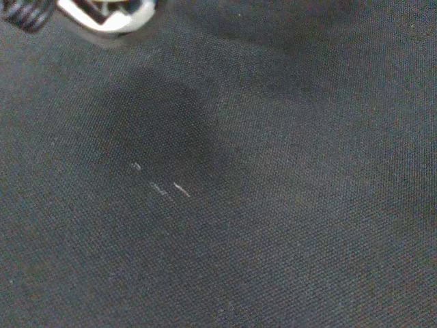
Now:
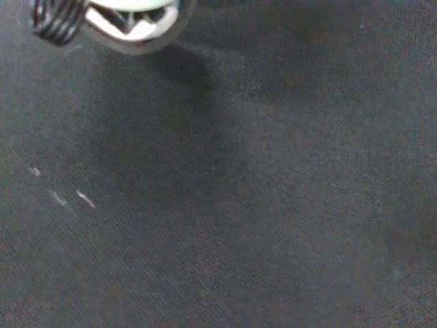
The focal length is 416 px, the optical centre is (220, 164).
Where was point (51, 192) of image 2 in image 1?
[152, 184]
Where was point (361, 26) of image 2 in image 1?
[411, 27]
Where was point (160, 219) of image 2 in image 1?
[245, 207]
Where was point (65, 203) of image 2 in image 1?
[165, 193]
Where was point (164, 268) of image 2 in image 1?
[253, 248]
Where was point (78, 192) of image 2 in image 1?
[175, 183]
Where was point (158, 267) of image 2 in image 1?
[248, 248]
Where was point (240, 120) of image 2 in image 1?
[307, 118]
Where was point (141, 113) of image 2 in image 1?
[219, 112]
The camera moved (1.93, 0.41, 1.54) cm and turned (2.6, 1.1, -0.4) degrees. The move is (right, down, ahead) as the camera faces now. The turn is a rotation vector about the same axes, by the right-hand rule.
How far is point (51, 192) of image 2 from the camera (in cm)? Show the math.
Match in image 1: (152, 184)
Lens distortion: small
Without the rotation = (152, 184) rotated by (-2.6, -1.1, 0.4) degrees = (143, 203)
Disparity in x = 143 − 51 = 92 px
Pixels from centre = 143 − 220 = -77 px
Depth = (focal length × move right − pixels from centre × move ahead) / disparity = (416 × 1.93 − (-77) × 1.54) / 92 = (802.88 − (-118.58)) / 92 = 921.46 / 92 = 10.0 cm
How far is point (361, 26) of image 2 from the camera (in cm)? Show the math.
Match in image 1: (411, 27)
Lens distortion: small
Without the rotation = (411, 27) rotated by (-2.6, -1.1, 0.4) degrees = (400, 50)
Disparity in x = 400 − 361 = 39 px
Pixels from centre = 400 − 220 = 180 px
Depth = (focal length × move right − pixels from centre × move ahead) / disparity = (416 × 1.93 − 180 × 1.54) / 39 = (802.88 − 277.2) / 39 = 525.68 / 39 = 13.5 cm
